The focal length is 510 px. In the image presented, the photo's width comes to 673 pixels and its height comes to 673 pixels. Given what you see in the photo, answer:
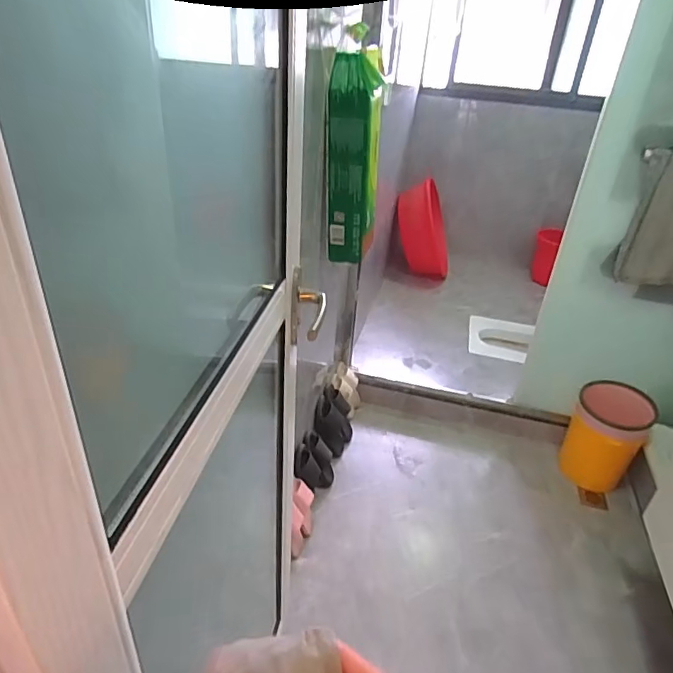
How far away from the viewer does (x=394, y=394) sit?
2.36 metres

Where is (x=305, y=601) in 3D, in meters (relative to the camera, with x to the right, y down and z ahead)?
(-0.095, 0.803, 1.534)

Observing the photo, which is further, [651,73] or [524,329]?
[524,329]

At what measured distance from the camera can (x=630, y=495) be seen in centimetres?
197.5

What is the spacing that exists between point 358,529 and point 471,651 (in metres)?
0.49

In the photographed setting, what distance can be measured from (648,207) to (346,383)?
1288 mm

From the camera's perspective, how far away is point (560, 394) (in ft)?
6.80

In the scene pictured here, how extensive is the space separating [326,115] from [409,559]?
1370 mm

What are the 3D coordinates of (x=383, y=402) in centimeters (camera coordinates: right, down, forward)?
(21.7, 30.5, 234.4)

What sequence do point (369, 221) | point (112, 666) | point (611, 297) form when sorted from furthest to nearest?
1. point (611, 297)
2. point (369, 221)
3. point (112, 666)

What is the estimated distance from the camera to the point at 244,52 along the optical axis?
955mm

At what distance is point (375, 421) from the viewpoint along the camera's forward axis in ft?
7.60

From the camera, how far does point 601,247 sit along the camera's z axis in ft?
5.89

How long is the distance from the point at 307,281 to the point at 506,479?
1.20 meters

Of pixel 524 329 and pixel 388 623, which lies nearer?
pixel 388 623

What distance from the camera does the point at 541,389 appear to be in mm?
2114

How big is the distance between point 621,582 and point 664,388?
2.508ft

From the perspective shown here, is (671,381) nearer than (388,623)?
No

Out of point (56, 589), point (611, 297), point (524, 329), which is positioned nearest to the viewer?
point (56, 589)

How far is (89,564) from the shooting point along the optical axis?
13.37 inches

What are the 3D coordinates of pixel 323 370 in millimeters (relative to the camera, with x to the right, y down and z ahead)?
(-58, 148, 2233)

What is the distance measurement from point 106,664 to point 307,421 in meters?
1.43

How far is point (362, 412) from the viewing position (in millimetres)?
2323
